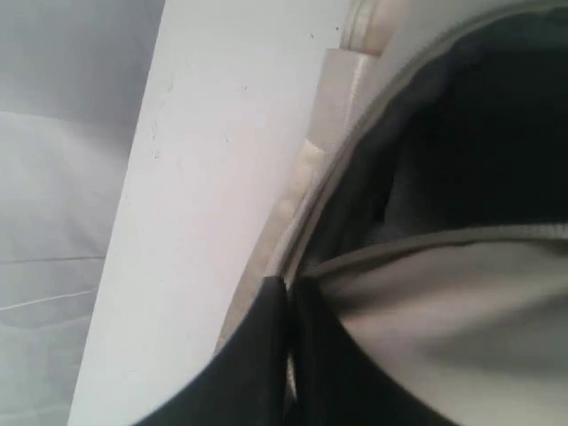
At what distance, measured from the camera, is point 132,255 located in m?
0.466

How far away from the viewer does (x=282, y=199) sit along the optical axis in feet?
1.159

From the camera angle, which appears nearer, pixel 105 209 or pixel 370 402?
pixel 370 402

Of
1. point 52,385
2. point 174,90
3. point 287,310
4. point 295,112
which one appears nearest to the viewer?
point 287,310

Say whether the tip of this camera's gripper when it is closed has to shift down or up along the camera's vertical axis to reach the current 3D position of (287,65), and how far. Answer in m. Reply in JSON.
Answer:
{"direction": "up", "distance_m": 0.140}

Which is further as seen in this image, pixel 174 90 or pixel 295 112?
pixel 174 90

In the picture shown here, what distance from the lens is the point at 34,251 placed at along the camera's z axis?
1.612ft

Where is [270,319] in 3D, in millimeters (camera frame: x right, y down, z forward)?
(-3, 26, 91)

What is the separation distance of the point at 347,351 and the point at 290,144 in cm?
28.8

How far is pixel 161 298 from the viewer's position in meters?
0.434

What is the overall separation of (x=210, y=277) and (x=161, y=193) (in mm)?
106

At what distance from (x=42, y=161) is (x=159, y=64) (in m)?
0.160

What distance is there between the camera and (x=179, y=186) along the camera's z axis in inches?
16.94

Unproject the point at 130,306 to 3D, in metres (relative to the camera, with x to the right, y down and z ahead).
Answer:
(-0.159, 0.119, 0.462)

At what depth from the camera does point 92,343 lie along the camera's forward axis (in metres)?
0.502

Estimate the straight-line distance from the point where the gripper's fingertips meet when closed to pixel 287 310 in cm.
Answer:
2.3

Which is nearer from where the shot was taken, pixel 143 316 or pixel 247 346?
pixel 247 346

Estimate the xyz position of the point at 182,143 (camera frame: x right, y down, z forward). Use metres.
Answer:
(-0.099, -0.050, 0.434)

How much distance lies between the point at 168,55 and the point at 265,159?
6.88 inches

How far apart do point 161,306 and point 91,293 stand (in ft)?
0.608

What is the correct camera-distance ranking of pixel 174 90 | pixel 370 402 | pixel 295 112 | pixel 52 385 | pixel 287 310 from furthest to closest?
pixel 52 385, pixel 174 90, pixel 295 112, pixel 287 310, pixel 370 402

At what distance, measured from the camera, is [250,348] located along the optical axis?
81 mm

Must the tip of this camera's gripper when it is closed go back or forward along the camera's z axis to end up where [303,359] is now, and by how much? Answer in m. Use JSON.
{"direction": "back", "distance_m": 0.039}

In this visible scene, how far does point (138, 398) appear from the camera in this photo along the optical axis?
1.463ft

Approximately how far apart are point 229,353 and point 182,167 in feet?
1.201

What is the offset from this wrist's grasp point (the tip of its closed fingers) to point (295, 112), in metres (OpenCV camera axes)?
(0.009, -0.099, 0.242)

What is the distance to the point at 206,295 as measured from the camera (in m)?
0.400
